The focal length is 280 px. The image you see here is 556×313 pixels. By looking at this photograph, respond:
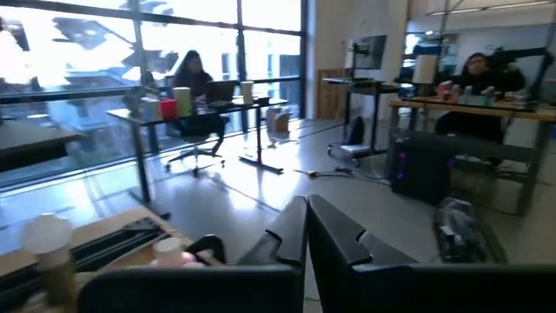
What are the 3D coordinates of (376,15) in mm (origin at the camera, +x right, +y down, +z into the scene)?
(1511, -2302, 4569)

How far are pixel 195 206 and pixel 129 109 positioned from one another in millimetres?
1005

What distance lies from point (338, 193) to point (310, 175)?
0.498 meters

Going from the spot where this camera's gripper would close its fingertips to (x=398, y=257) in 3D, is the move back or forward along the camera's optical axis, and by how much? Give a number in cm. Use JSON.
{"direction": "back", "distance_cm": 4.9}

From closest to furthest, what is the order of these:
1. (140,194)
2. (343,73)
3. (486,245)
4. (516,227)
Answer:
(486,245) < (516,227) < (140,194) < (343,73)

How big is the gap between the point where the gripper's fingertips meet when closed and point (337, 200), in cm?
256.0

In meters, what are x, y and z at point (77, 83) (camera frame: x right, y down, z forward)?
(-2.102, -0.747, 2.841)

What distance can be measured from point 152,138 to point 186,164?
502 millimetres

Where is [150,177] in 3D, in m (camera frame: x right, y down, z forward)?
(-1.437, 0.231, 3.028)

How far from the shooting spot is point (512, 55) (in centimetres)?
266.4

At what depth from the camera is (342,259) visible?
0.206 feet

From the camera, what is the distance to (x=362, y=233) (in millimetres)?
73

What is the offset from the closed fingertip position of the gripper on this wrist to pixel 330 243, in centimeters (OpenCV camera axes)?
(0.1, 0.3, -3.8)

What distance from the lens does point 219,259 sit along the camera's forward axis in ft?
1.747

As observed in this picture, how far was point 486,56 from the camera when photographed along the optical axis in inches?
97.75

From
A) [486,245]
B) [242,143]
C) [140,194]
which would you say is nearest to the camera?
[486,245]

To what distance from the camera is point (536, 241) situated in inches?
76.89

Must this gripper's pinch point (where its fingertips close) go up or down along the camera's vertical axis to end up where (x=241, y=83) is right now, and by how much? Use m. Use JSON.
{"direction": "up", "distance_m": 0.741}

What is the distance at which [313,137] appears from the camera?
4.663 meters

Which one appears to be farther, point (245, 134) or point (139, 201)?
point (245, 134)

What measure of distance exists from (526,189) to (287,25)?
4.107 metres

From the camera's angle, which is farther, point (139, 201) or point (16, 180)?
point (16, 180)

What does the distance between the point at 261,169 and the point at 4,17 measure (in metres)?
2.679

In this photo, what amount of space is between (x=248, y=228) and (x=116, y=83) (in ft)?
7.489

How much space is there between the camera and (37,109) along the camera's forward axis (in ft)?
8.711

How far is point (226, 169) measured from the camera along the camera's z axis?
3.322 m
